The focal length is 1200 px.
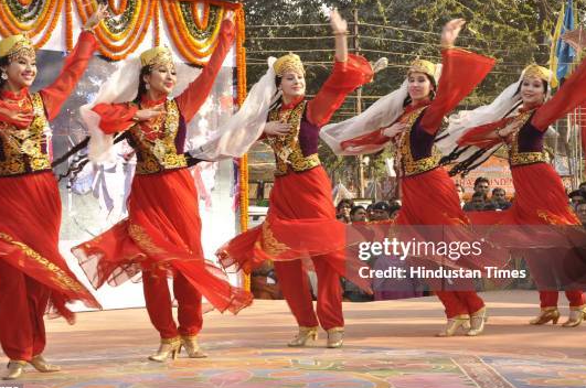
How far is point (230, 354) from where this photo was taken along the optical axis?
682cm

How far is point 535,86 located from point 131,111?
9.80 ft

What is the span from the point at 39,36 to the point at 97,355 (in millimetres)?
3709

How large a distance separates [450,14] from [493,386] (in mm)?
19081

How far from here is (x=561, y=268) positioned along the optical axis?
8338mm

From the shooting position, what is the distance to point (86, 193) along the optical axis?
10215 mm

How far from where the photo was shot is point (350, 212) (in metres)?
11.3

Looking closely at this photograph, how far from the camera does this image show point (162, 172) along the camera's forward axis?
6635mm

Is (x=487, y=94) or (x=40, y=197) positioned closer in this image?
(x=40, y=197)

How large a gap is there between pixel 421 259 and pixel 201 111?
11.6 feet

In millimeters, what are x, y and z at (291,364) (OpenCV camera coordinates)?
(-6, 889, 6262)

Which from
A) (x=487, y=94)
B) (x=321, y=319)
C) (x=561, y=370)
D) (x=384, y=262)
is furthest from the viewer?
(x=487, y=94)

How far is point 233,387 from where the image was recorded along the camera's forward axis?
18.0ft

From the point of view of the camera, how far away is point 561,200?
26.7ft

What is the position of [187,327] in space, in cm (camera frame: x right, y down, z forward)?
(-59, 75, 670)

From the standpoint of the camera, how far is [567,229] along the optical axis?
823 centimetres

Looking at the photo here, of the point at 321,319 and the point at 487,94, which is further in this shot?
the point at 487,94

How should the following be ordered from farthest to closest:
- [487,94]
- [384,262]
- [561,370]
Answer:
[487,94] > [384,262] > [561,370]

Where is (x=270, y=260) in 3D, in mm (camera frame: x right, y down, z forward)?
(-131, 397, 7136)

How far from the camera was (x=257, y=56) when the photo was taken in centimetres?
2477

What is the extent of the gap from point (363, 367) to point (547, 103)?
2718mm

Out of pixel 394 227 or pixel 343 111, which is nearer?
pixel 394 227

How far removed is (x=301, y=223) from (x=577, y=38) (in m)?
2.32
